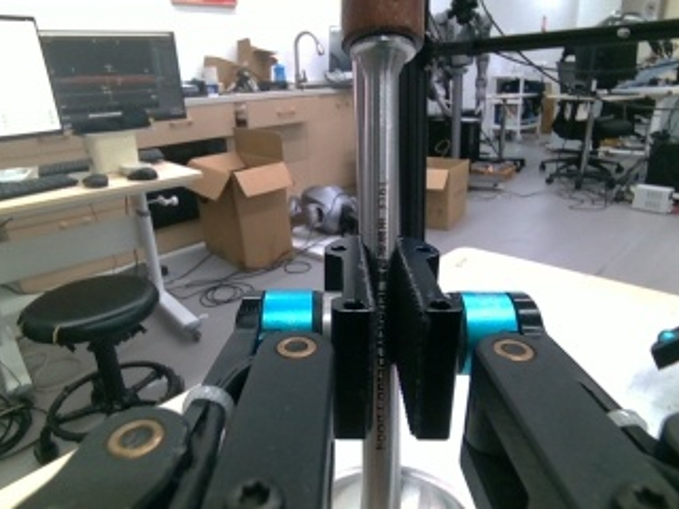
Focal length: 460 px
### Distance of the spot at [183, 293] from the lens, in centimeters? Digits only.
209.1

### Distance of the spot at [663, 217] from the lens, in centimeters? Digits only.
295.4

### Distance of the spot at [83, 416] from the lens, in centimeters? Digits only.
127.5

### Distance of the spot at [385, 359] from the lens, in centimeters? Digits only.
10.2

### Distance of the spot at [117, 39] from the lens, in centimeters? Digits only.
159.9

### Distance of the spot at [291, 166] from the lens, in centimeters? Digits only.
291.5

